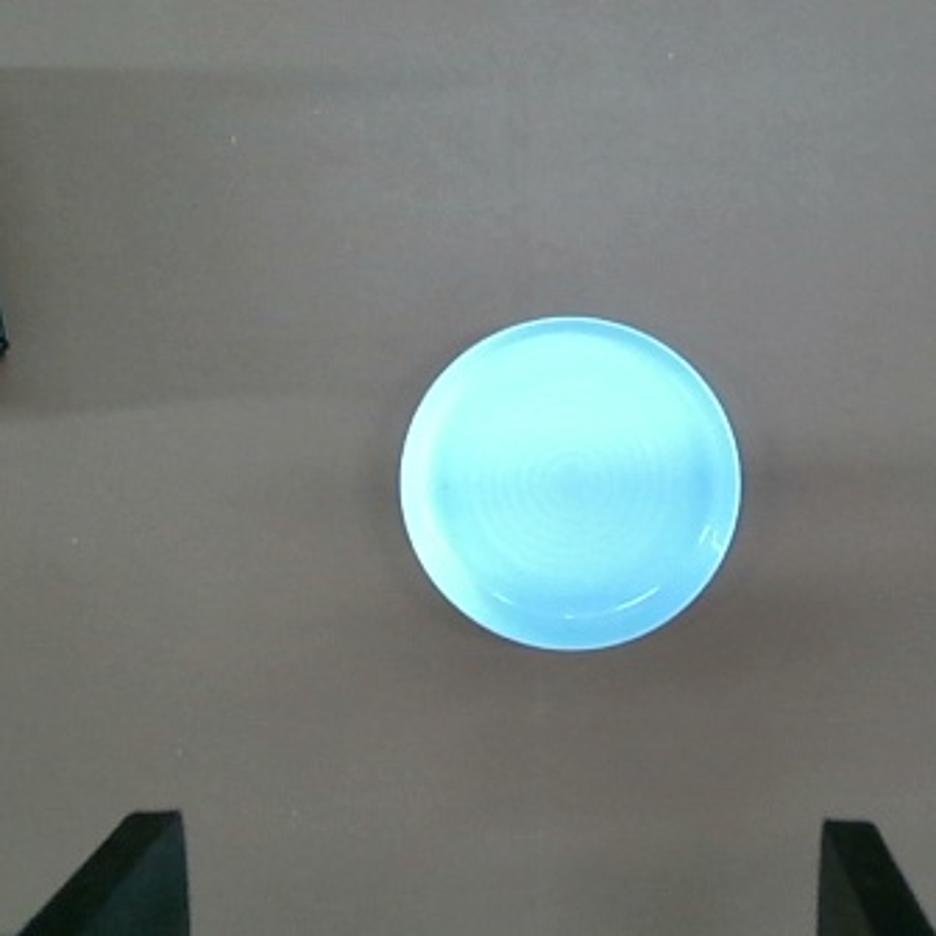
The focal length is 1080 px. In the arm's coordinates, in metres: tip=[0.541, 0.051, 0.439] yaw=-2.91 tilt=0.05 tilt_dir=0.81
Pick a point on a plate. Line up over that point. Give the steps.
Plate: at (569, 461)
Spot straight below the gripper: (589, 449)
Offset right in the image ≈ -0.011 m
Offset up in the image ≈ -0.007 m
Image right, in the arm's axes = (cos(yaw), sin(yaw)) = (cos(-2.91), sin(-2.91)) = (-0.973, -0.230)
Image up, in the arm's axes = (-sin(yaw), cos(yaw)) = (0.230, -0.973)
Move = offset right × image right + offset up × image up = -0.011 × (-0.973, -0.230) + (-0.007) × (0.230, -0.973) = (0.009, 0.009) m
Target = tip + move = (0.541, 0.051) + (0.009, 0.009) = (0.550, 0.060) m
Distance to move = √(0.009² + 0.009²) = 0.013 m
Lined up before moving (within 0.02 m)? 0.013 < 0.02, so yes
